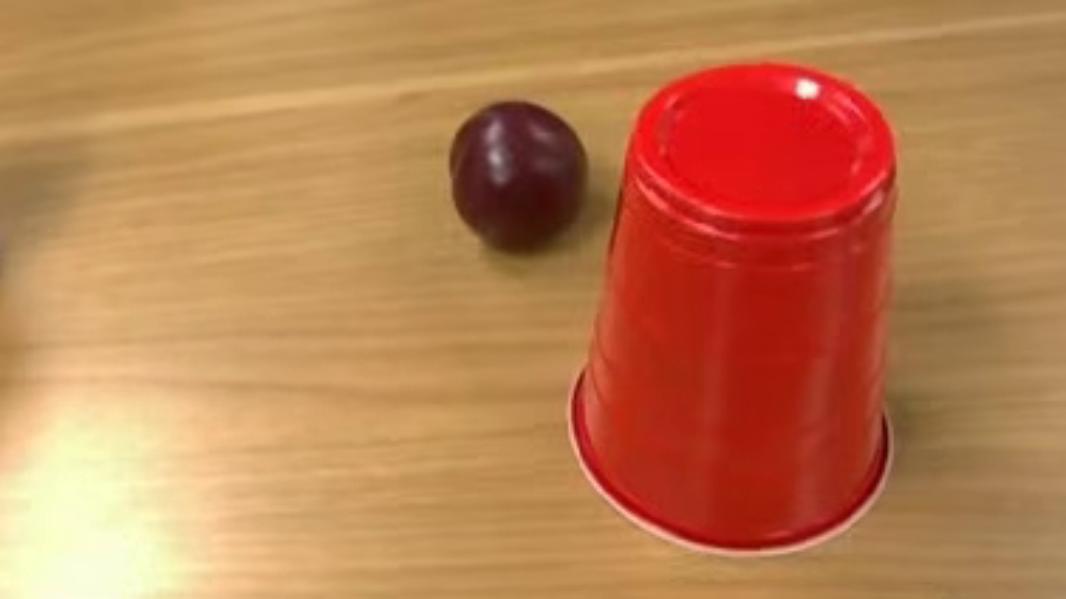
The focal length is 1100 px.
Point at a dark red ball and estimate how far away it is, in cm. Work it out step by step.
Pixel: (516, 153)
Endpoints: (518, 103), (518, 250)
Apparent size = 250 − 103 = 147 px
True size ≈ 5.3 cm
Depth = focal length × true size ÷ apparent size = 1100 × 5.3 ÷ 147 = 39.7 cm
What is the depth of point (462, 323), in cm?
39.1
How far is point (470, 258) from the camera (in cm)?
41.4
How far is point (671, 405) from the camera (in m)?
0.292
